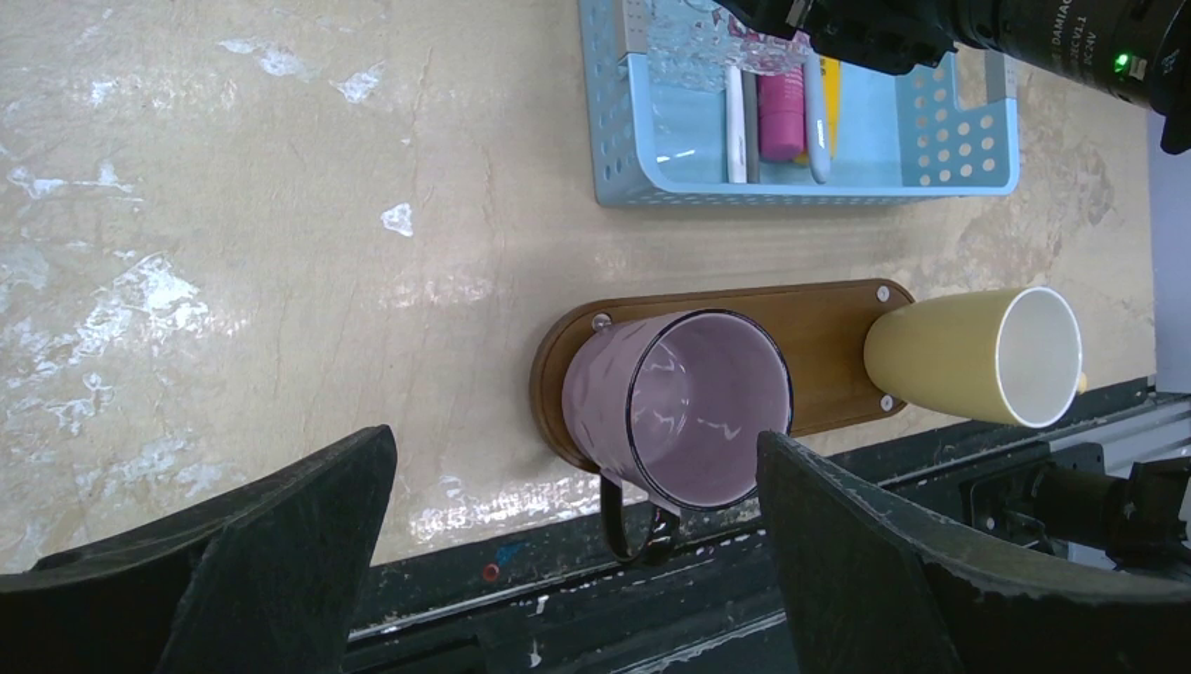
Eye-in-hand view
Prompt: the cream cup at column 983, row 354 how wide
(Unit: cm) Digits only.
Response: 7.4

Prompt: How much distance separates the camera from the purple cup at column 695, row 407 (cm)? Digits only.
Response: 34.1

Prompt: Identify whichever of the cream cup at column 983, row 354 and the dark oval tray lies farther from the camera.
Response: dark oval tray

